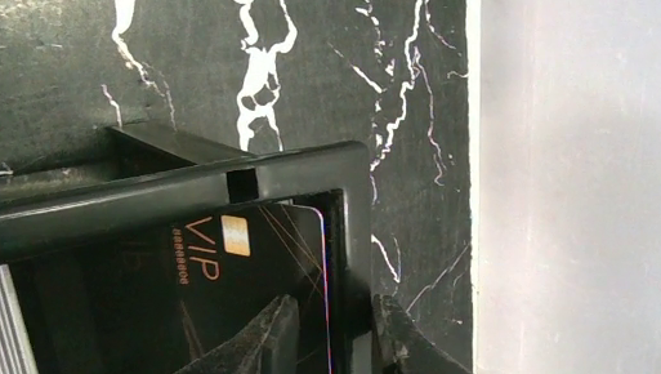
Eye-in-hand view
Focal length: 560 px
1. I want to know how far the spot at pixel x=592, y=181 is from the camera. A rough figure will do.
about 11 inches
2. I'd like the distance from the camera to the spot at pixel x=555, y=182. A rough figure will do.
about 11 inches
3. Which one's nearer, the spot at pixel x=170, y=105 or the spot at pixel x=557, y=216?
the spot at pixel x=170, y=105
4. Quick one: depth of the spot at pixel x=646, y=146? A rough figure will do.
about 10 inches
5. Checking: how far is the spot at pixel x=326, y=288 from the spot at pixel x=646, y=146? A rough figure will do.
about 7 inches
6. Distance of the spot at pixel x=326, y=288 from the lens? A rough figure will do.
about 6 inches
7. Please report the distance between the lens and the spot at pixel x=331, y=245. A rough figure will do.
about 6 inches
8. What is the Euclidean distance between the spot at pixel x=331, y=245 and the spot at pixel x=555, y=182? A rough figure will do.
about 7 inches
